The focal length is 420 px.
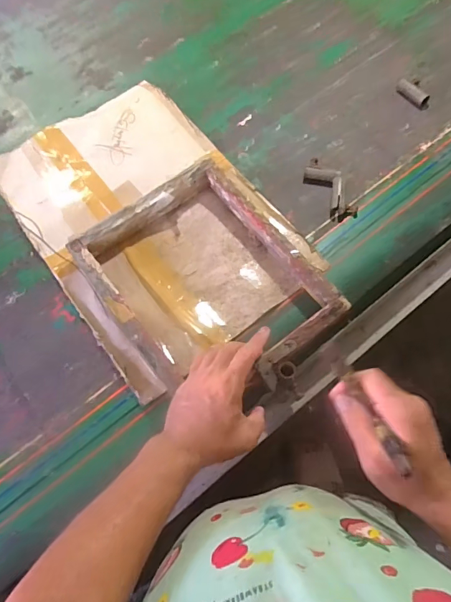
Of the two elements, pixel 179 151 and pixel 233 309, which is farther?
pixel 179 151

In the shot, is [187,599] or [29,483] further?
[29,483]

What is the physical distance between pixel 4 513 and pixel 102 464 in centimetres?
12.9

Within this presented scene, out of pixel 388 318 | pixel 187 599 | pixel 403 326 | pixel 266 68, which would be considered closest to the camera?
pixel 187 599

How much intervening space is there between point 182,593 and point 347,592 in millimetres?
130

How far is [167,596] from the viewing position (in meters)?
0.337

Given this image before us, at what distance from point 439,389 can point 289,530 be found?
1375mm

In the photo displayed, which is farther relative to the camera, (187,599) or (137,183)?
(137,183)

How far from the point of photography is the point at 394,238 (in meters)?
0.667

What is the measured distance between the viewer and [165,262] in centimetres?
65.4

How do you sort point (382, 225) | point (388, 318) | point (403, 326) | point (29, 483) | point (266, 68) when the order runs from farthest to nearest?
1. point (403, 326)
2. point (266, 68)
3. point (382, 225)
4. point (388, 318)
5. point (29, 483)

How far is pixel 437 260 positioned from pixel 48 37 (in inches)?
36.20

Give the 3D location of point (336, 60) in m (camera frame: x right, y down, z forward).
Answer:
(0.216, -0.465, 0.807)

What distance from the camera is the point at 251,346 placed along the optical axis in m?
0.487

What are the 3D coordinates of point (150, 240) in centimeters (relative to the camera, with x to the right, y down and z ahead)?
(-12.1, -9.7, 67.0)

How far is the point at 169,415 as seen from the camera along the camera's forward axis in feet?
1.618

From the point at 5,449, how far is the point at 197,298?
331 millimetres

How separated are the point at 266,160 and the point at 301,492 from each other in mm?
540

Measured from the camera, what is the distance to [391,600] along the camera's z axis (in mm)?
265

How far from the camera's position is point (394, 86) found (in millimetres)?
784

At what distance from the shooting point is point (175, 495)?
410 millimetres

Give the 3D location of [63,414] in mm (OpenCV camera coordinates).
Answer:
(-222, 156, 573)

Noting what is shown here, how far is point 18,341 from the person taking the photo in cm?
60.7
